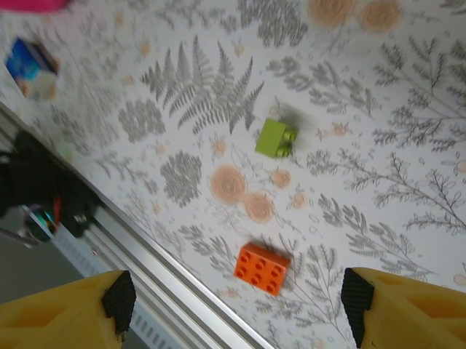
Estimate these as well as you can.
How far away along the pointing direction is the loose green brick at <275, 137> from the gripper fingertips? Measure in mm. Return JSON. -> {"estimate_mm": 165}
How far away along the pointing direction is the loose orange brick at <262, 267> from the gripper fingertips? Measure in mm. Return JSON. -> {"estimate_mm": 135}
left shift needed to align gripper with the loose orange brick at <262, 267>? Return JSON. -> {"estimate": false}
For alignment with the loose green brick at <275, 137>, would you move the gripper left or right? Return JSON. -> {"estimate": "right"}
